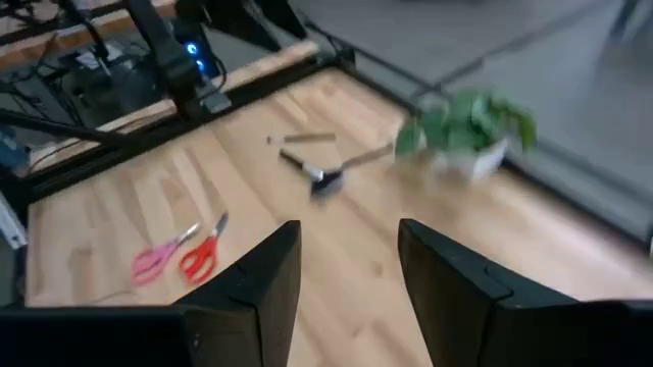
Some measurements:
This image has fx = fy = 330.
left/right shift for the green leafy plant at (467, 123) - Right 7 inches.
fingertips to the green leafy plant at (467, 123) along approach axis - 14 inches.
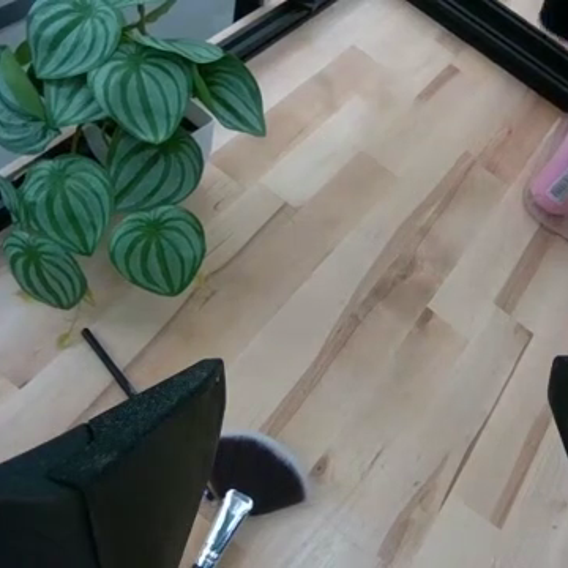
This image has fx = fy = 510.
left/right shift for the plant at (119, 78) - Left 5 inches.
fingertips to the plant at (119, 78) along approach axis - 8 inches.
